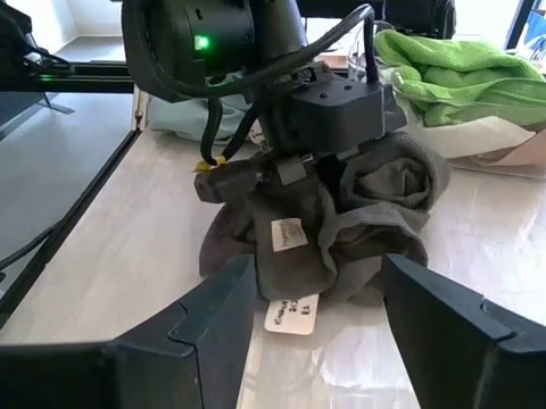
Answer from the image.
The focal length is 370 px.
Query: Which side should I shove the grey towel at (396, 176) from, left or right, so it slides out of the frame across the closer side edge?
Result: left
Query: Placing a thin print of this photo face down on a lightbox and looking down through the paper, which side would the lime green towel at (466, 83) appear on: left or right?
Result: left
